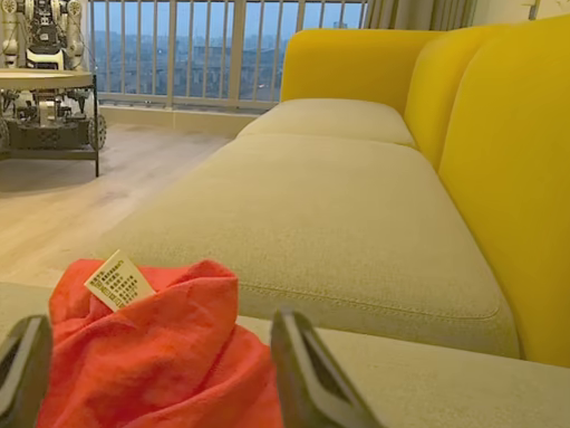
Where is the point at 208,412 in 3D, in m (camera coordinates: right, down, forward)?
(-0.033, 0.088, 0.238)

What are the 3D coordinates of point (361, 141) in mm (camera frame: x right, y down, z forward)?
(204, -197, 1665)

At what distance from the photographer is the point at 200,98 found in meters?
4.169

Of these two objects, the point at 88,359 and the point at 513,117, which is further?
the point at 513,117

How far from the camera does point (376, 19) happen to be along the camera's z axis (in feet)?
12.132

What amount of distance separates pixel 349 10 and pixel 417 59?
1281 mm

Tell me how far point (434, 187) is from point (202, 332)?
3.343ft

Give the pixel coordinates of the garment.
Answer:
(142, 416)

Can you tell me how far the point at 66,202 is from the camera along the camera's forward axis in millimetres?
2076

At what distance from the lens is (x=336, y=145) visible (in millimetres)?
1540

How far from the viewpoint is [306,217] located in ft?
2.856

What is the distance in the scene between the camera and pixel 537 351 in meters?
0.688

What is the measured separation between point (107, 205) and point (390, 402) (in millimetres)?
1874

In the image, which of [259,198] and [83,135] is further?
[83,135]

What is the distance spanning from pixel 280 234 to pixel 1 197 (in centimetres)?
169.8

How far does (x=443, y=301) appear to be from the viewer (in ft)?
2.276

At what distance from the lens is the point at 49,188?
7.370ft

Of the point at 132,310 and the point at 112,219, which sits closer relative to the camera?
the point at 132,310
